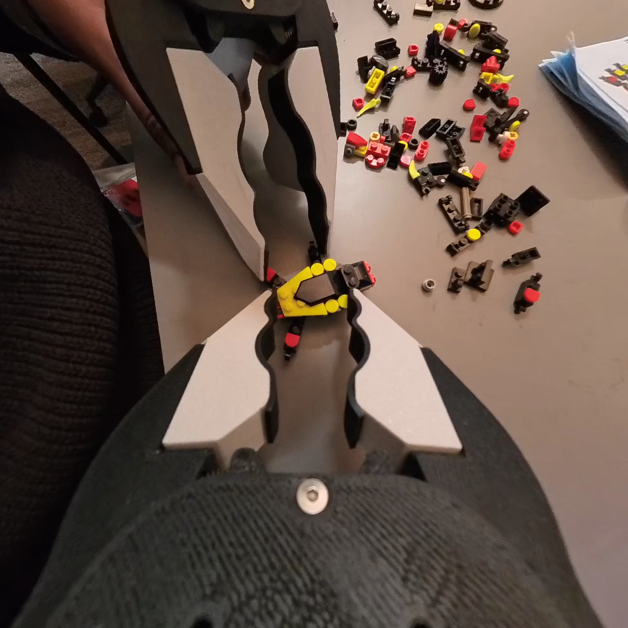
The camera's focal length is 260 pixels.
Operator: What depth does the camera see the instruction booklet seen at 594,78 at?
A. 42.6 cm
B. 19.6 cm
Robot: B
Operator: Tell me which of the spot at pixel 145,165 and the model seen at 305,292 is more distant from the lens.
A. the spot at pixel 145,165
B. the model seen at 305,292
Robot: A
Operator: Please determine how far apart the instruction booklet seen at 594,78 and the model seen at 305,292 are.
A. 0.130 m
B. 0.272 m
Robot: B
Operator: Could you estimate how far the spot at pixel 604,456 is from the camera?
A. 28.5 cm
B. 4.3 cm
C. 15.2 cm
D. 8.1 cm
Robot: C
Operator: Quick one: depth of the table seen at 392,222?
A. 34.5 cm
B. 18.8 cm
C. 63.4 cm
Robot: B
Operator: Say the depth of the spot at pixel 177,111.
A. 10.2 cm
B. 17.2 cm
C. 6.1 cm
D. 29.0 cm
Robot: A
